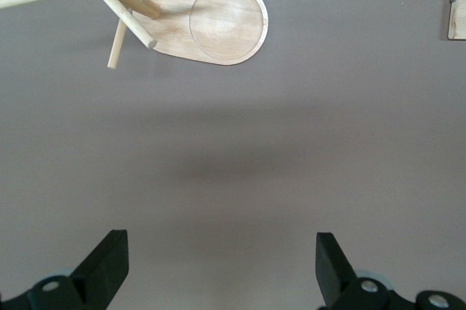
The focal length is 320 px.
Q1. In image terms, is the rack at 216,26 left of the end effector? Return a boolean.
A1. True

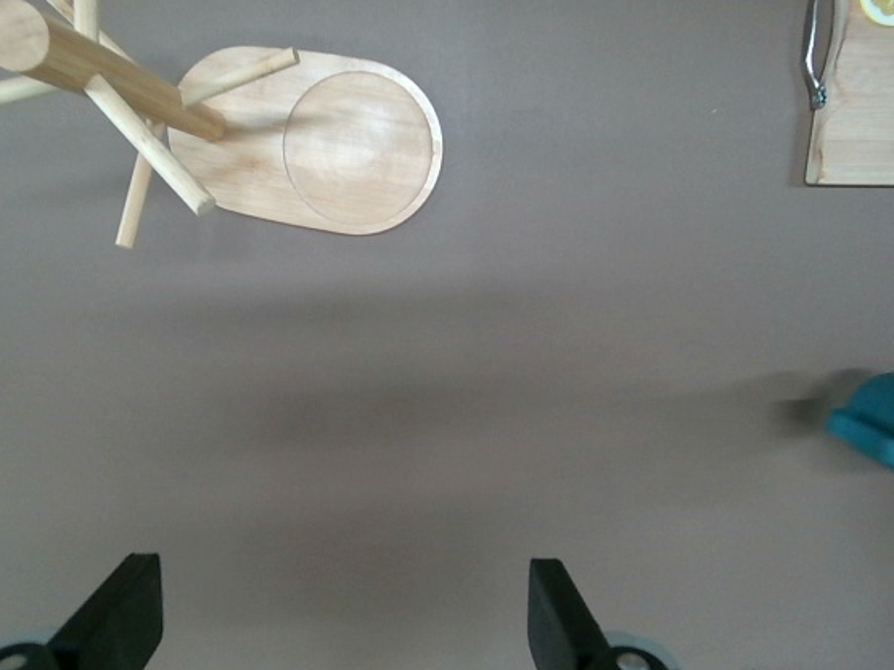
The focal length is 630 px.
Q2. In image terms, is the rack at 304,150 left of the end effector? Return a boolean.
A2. True

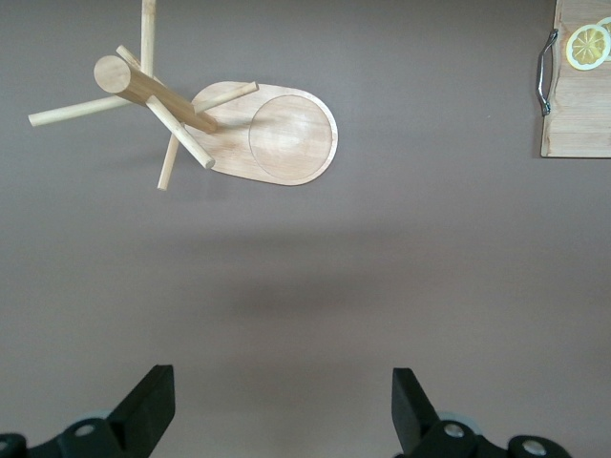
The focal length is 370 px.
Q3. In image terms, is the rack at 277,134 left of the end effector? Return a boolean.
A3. True

